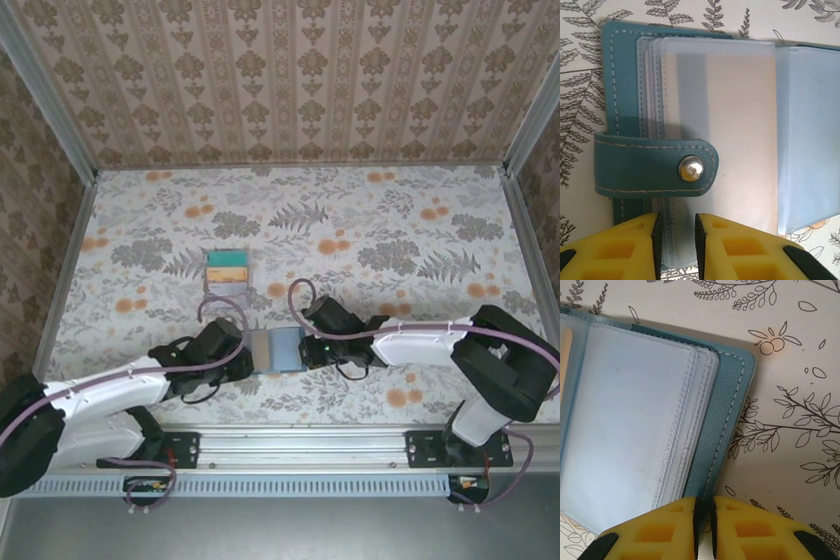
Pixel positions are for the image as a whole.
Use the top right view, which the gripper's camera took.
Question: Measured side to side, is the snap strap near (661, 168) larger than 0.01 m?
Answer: yes

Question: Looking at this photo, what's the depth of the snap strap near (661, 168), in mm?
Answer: about 79 mm

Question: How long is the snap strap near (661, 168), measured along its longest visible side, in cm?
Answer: about 4.4 cm

